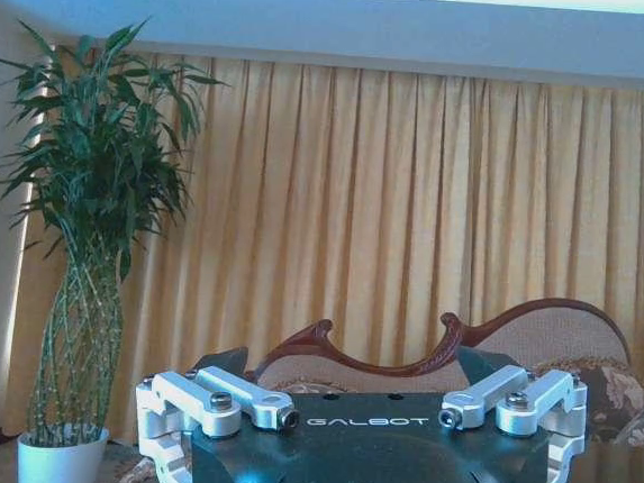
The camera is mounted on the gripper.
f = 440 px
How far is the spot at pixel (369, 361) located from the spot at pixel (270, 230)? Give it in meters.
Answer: The spot at pixel (369, 361) and the spot at pixel (270, 230) sit about 0.93 m from each other.
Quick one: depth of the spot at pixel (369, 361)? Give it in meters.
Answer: The z-distance from the camera to the spot at pixel (369, 361) is 2.45 m.
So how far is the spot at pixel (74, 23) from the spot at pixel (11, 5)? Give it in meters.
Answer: The spot at pixel (11, 5) lies at a distance from the spot at pixel (74, 23) of about 0.26 m.
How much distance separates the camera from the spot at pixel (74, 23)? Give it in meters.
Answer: The camera sees the spot at pixel (74, 23) at a depth of 2.32 m.
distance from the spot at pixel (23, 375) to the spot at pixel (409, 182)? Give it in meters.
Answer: The 3D distance between the spot at pixel (23, 375) and the spot at pixel (409, 182) comes to 2.46 m.
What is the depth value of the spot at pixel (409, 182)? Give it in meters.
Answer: The distance between the lens and the spot at pixel (409, 182) is 2.58 m.
